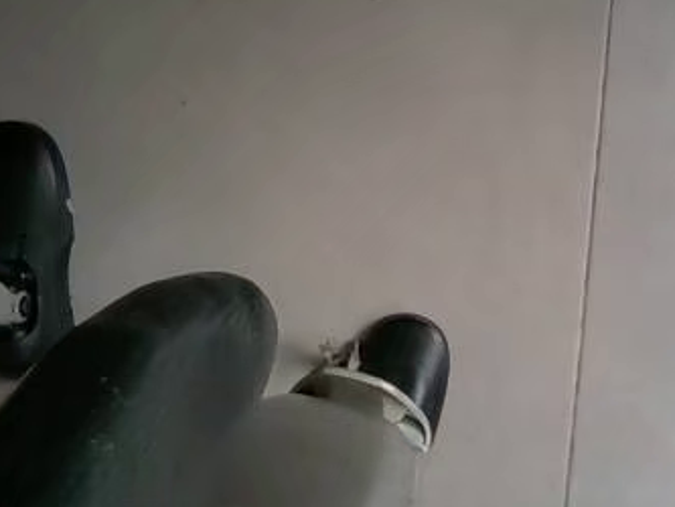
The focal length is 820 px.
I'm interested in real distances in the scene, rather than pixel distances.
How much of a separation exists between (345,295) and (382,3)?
8.89 inches

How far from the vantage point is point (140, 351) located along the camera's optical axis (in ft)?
0.248

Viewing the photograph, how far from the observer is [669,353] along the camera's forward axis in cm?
61.0

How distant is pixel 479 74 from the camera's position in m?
0.615

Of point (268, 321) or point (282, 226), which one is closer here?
point (268, 321)

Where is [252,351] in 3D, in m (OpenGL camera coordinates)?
(-0.010, -0.012, -0.104)

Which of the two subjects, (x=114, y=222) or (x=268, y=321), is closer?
(x=268, y=321)

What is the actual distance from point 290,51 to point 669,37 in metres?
0.290

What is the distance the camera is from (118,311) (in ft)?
0.273

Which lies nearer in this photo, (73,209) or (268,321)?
(268,321)

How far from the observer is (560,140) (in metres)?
0.610

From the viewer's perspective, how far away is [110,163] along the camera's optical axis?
663 millimetres

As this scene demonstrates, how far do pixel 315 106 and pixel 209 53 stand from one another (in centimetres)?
9.1

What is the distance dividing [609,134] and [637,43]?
0.238 ft

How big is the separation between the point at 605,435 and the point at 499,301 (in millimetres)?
133

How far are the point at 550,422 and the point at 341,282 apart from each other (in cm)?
19.5

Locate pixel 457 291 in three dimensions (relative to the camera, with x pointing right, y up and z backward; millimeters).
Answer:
(93, -29, -631)

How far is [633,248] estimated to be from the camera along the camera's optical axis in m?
0.608

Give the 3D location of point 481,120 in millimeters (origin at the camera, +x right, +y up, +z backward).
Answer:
(110, 101, -618)

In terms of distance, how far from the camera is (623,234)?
60.8cm

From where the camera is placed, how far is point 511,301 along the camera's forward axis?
2.052 ft
